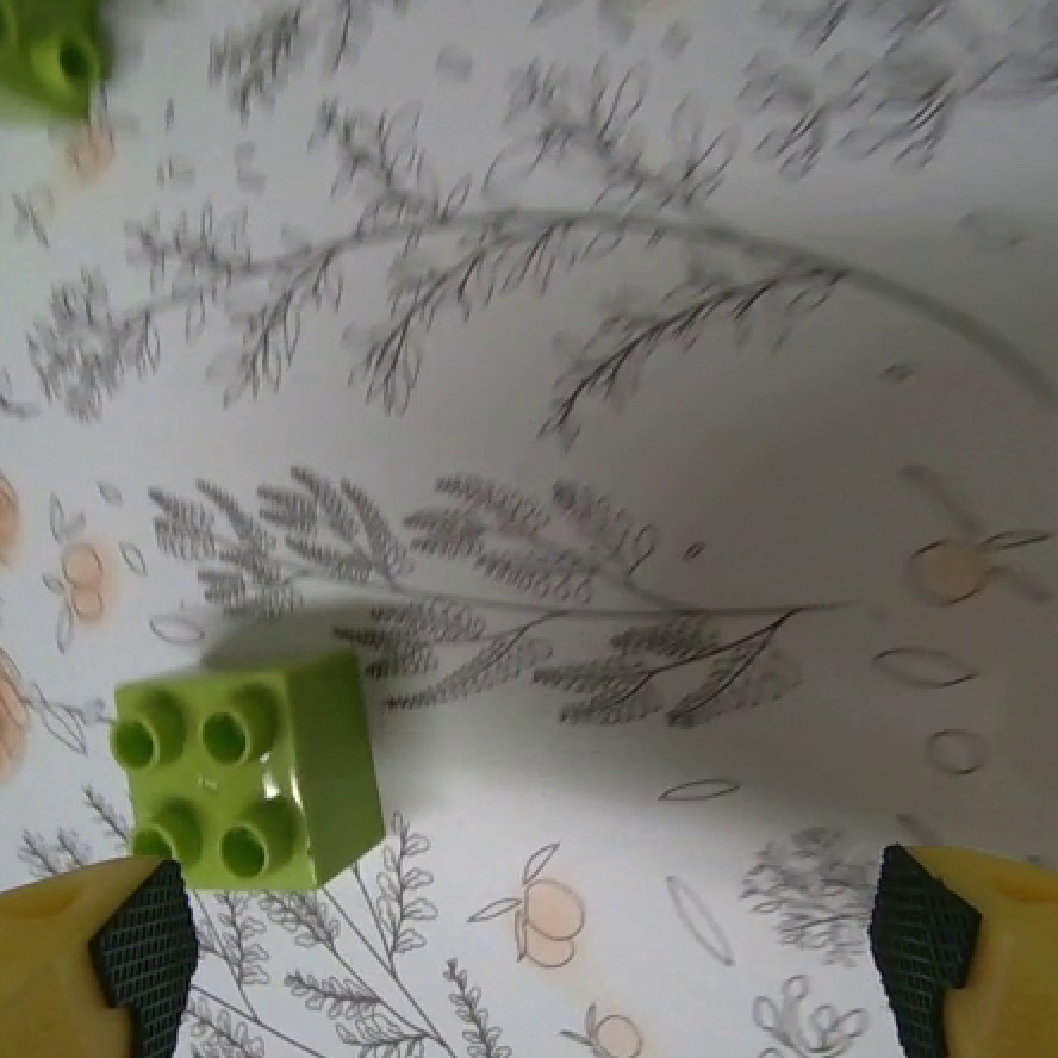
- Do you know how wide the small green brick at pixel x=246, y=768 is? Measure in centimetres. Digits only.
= 3.6
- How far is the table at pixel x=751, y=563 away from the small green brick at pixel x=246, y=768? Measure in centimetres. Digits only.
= 7.6
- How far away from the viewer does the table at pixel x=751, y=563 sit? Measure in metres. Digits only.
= 0.124
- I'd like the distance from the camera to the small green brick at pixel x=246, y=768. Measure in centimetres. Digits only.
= 13.1
